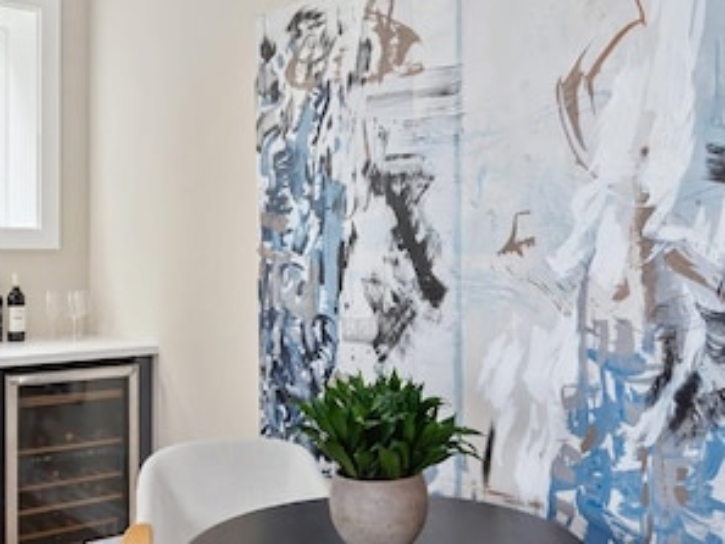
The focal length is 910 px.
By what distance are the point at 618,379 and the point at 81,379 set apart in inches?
88.5

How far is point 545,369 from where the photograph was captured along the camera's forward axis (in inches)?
84.9

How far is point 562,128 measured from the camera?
2126 millimetres

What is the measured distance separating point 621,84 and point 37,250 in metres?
2.81

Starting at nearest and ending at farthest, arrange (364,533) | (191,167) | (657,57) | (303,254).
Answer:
(364,533), (657,57), (303,254), (191,167)

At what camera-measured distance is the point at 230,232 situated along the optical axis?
328 cm

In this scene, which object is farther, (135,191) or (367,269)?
(135,191)

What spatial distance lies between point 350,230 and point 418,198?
297 mm

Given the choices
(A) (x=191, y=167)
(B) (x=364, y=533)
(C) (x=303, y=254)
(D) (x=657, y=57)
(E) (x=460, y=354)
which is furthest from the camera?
(A) (x=191, y=167)

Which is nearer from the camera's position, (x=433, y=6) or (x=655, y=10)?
(x=655, y=10)

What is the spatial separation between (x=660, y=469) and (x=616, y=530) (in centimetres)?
18

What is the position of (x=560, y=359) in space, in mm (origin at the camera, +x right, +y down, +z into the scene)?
(459, 207, 2124)

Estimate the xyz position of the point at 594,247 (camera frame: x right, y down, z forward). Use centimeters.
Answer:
(52, -5, 206)

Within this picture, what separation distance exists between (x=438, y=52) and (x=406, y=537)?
1.32 m

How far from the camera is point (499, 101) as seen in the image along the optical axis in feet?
7.45

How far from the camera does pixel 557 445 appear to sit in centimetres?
213

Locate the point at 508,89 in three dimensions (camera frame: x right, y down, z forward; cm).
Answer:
(35, -44, 225)

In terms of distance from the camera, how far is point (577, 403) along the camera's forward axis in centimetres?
209

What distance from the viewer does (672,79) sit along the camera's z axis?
1921 millimetres

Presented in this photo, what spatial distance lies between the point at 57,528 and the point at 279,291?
1430mm

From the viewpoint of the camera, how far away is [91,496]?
11.8 ft

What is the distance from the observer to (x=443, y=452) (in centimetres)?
172
